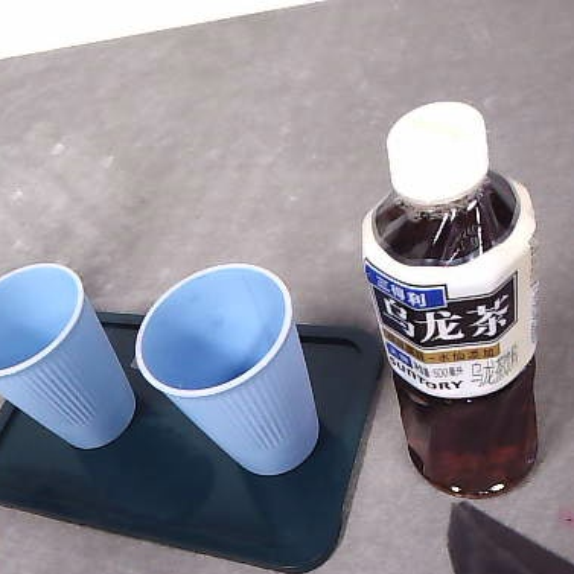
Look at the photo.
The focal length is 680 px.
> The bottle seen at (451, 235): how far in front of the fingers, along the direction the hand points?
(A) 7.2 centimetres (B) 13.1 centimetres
(B) 13.1 centimetres
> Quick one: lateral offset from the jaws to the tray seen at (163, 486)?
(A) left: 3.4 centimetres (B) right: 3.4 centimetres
(A) left: 3.4 centimetres
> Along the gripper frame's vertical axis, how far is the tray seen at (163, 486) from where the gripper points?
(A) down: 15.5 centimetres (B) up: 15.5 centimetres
(A) down: 15.5 centimetres
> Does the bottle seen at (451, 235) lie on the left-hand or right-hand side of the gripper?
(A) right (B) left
(A) right
